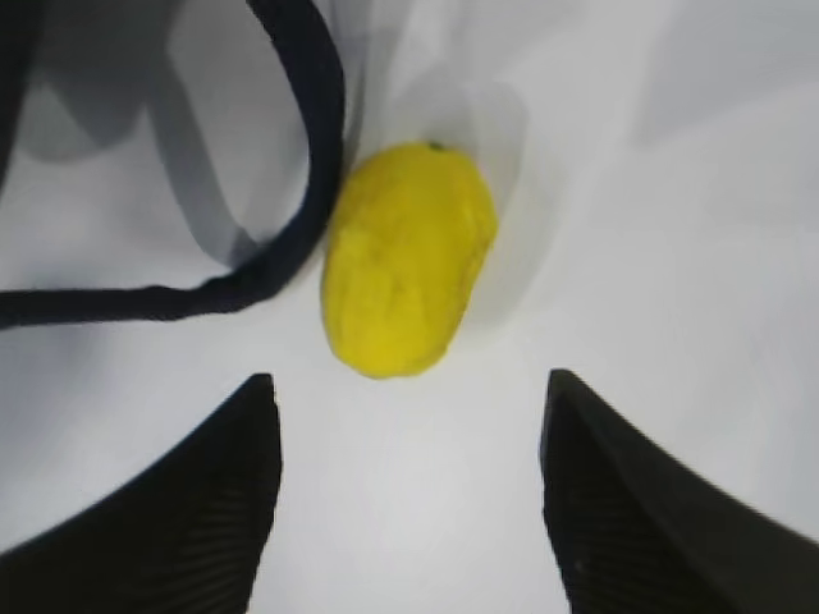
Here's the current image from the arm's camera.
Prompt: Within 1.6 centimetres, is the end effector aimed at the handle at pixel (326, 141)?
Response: no

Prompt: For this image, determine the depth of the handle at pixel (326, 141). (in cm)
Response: 23.3 centimetres

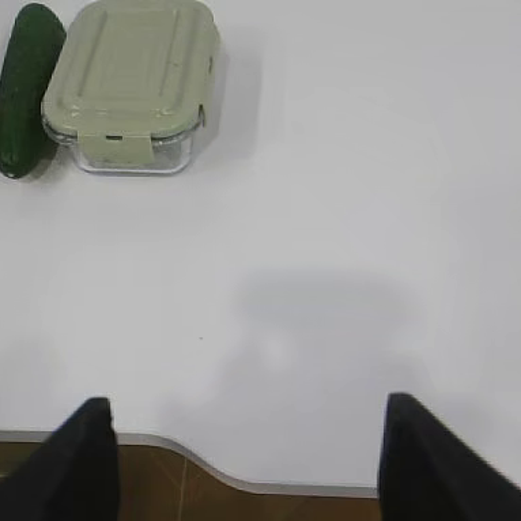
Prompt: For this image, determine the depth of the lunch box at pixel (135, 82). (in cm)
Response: 43.2 centimetres

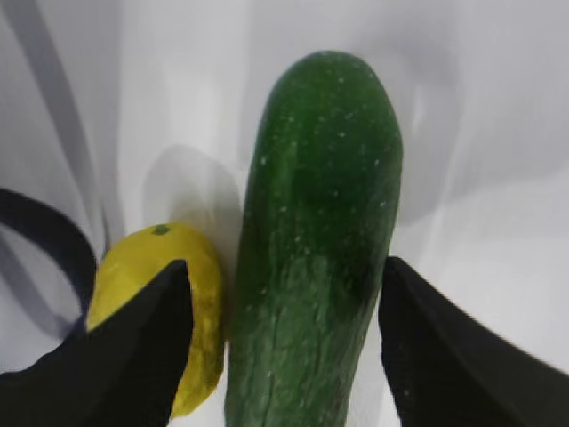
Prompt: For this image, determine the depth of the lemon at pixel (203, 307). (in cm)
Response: 17.0 centimetres

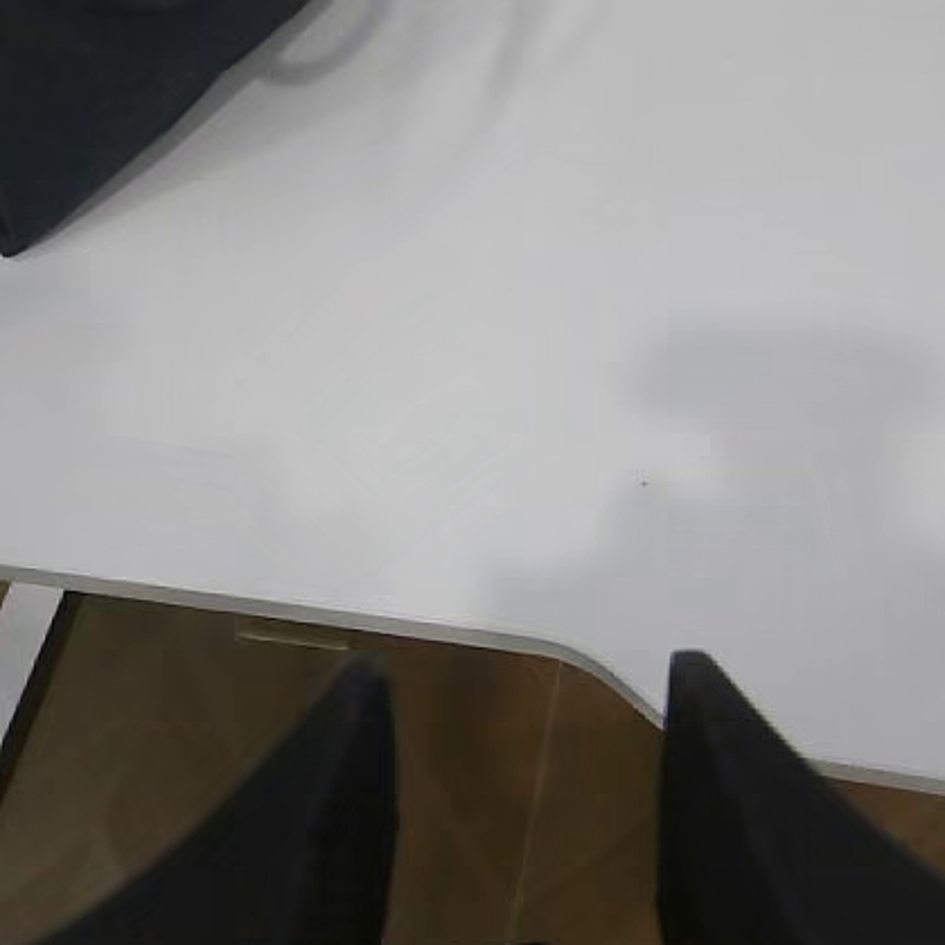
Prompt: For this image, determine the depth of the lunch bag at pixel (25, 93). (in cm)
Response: 40.0 centimetres

